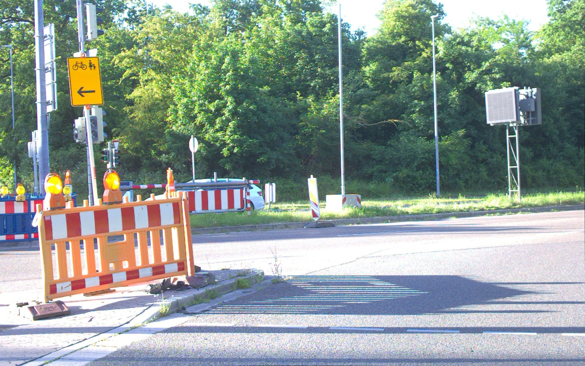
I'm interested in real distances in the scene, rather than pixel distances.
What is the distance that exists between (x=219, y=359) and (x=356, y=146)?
52319 millimetres

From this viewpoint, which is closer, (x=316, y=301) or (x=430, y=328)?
(x=430, y=328)

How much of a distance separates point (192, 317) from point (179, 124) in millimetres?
49824

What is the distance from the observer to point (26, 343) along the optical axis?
917 centimetres

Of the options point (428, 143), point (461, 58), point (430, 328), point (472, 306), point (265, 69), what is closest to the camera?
point (430, 328)

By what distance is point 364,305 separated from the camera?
11503 mm

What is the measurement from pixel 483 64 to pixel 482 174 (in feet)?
25.3

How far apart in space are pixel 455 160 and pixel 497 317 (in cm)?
4994

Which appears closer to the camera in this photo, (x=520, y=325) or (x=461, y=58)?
(x=520, y=325)

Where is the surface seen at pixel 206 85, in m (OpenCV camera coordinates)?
(-4.47, -4.94, 55.28)

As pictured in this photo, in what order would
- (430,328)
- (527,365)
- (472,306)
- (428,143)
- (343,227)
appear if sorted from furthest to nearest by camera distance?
1. (428,143)
2. (343,227)
3. (472,306)
4. (430,328)
5. (527,365)

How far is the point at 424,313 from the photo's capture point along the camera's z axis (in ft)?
36.0

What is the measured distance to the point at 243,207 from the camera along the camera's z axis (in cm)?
2724

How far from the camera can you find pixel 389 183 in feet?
191

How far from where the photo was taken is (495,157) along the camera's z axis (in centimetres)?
6318

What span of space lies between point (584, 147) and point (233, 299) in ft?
195

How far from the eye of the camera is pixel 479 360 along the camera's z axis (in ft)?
27.3

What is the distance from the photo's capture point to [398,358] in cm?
845

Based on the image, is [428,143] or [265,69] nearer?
[265,69]

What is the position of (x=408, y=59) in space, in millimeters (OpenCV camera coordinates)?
(7645, -7742, 67916)

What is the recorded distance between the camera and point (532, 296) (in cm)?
1234

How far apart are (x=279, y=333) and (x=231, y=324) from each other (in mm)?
759

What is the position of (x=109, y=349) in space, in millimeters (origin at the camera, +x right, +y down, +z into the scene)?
(-1532, 1427, 8814)
